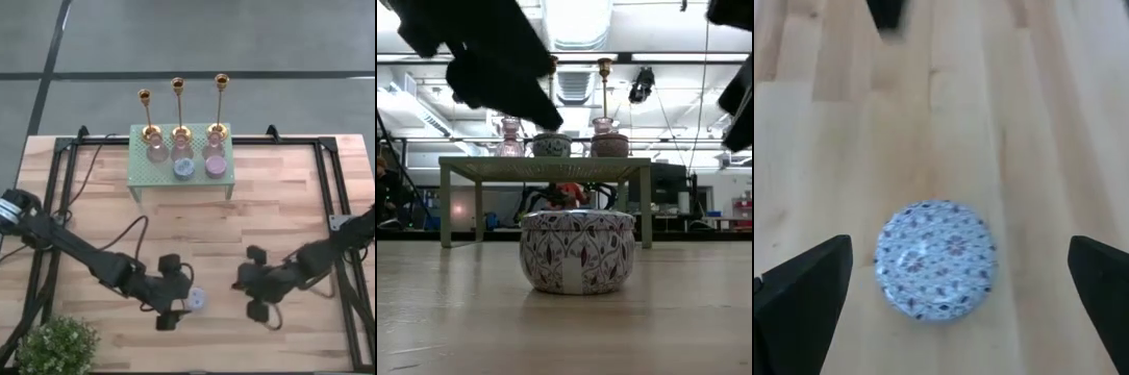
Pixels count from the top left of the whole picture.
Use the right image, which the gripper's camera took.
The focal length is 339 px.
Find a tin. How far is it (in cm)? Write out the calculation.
Location: (934, 259)
Edges: (936, 200), (936, 321)
Size in the image = 321 − 200 = 121 px
Real size ≈ 5.9 cm
Distance = focal length × real size ÷ size in the image = 339 × 5.9 ÷ 121 = 16.5 cm
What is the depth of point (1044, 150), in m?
0.242
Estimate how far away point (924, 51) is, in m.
0.277
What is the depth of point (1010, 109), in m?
0.256
